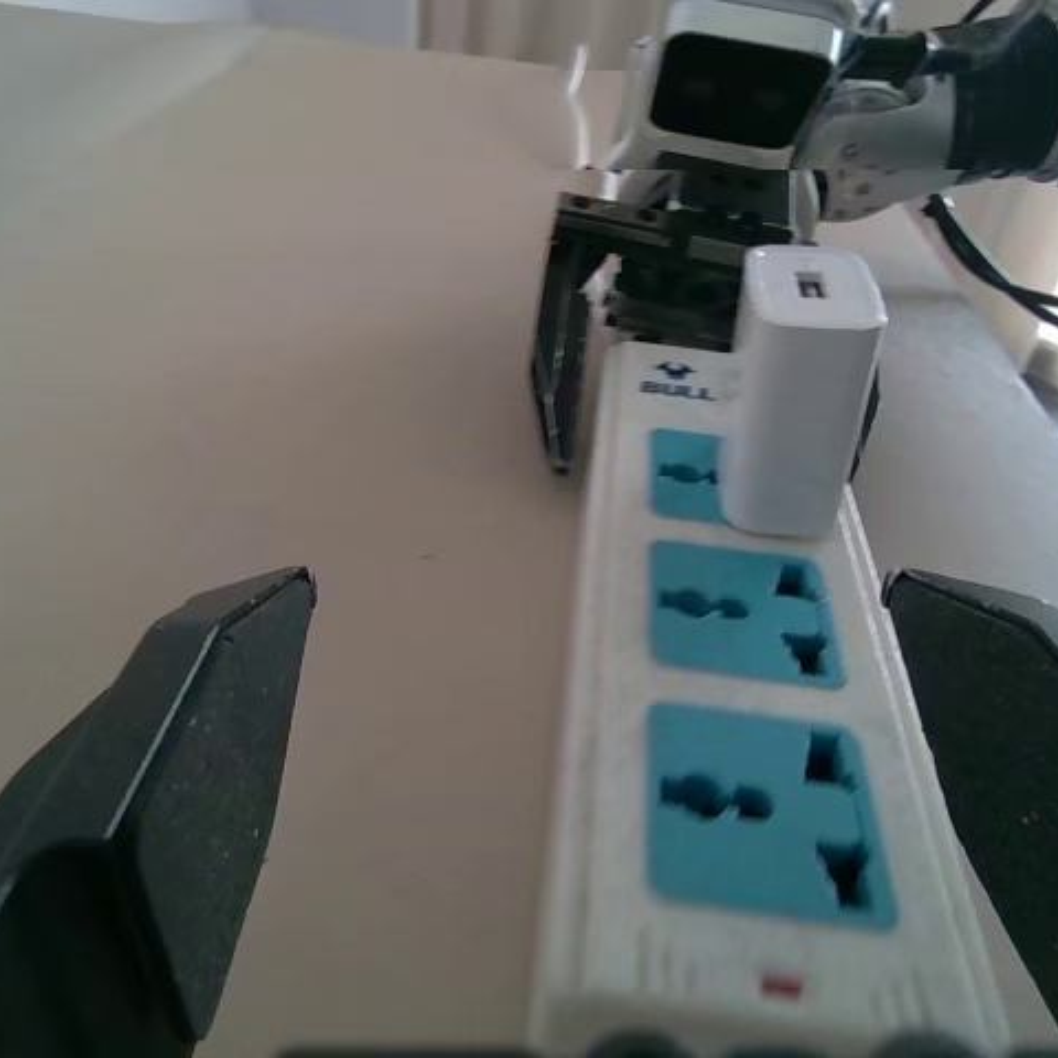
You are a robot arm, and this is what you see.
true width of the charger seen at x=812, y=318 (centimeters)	2.3
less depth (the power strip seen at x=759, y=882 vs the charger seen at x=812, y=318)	power strip
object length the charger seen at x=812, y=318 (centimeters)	5.6
